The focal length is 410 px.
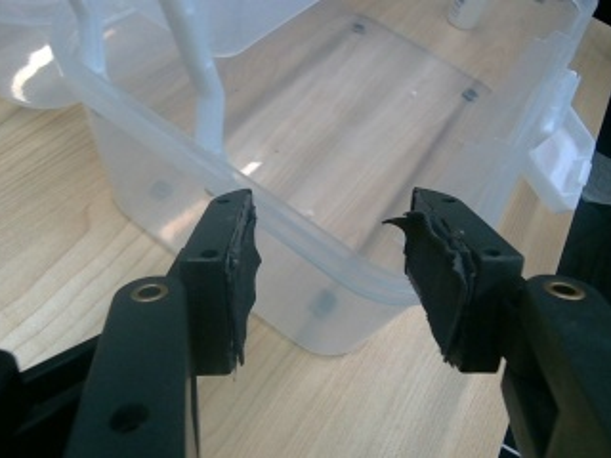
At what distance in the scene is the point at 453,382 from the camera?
22.6 centimetres

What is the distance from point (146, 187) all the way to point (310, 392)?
0.129 m

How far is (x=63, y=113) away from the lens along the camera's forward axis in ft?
0.870

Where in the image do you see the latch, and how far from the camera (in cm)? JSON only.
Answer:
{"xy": [562, 159], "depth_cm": 24.0}

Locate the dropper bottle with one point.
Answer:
(470,10)

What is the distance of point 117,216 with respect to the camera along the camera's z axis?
0.772 ft

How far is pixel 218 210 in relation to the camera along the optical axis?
0.100 metres

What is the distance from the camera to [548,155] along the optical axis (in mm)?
228

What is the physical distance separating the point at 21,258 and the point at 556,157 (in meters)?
0.297

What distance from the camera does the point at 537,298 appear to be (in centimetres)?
7.0

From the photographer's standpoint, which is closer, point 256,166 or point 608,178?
point 256,166

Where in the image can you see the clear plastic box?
(319, 163)

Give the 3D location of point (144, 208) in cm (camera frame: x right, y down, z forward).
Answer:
(-8.5, -1.1, 21.6)

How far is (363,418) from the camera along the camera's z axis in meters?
0.207

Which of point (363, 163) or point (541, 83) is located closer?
point (541, 83)

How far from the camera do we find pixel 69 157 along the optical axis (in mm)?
249

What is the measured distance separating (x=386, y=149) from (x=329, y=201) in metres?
0.071

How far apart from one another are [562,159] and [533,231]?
0.246 feet

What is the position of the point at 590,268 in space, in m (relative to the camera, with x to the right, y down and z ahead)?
(0.224, 0.031, 0.325)

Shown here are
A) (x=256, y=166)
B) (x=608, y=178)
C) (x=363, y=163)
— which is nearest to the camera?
(x=256, y=166)
